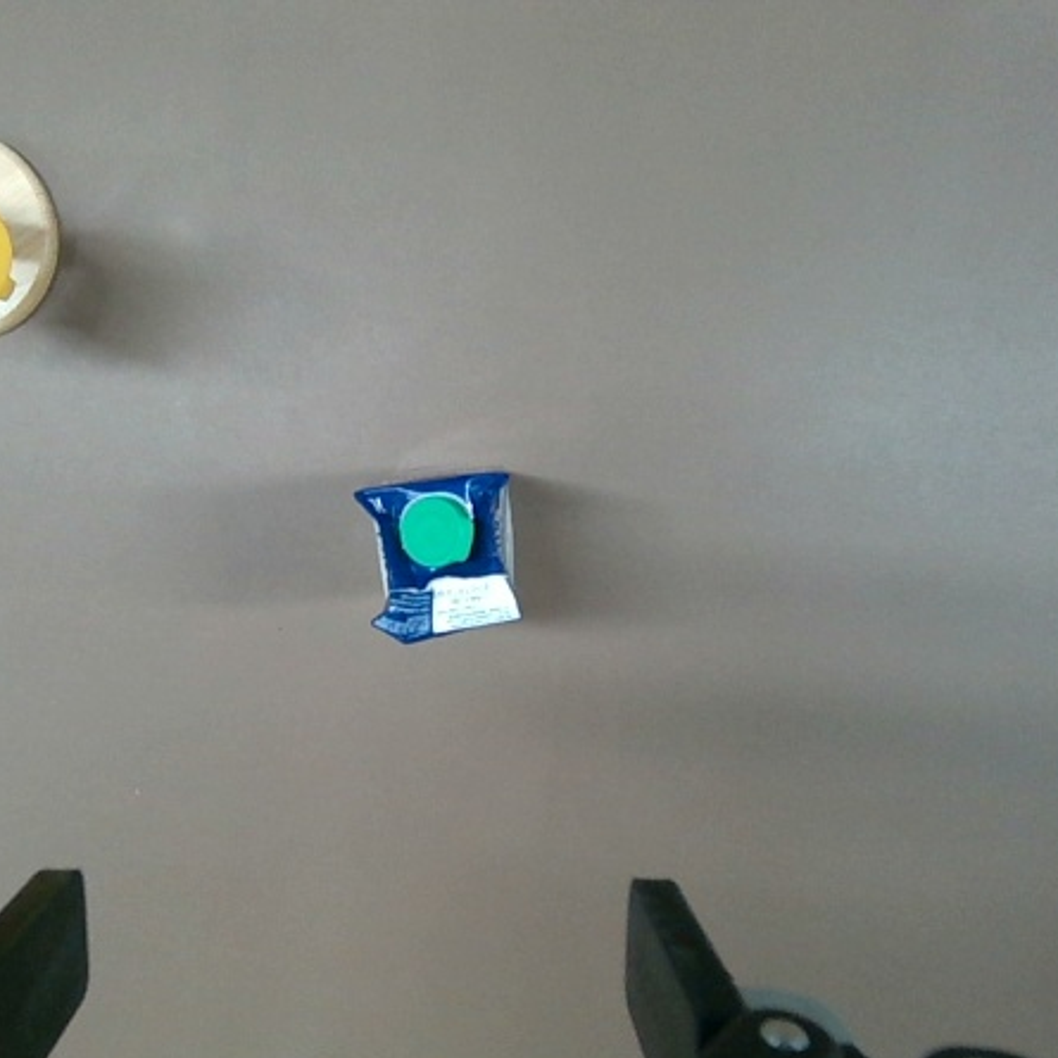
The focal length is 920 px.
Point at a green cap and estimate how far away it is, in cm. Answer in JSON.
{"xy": [438, 521], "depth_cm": 40.3}
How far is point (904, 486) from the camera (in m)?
0.586
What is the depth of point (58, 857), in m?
0.653
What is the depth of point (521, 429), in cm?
59.5
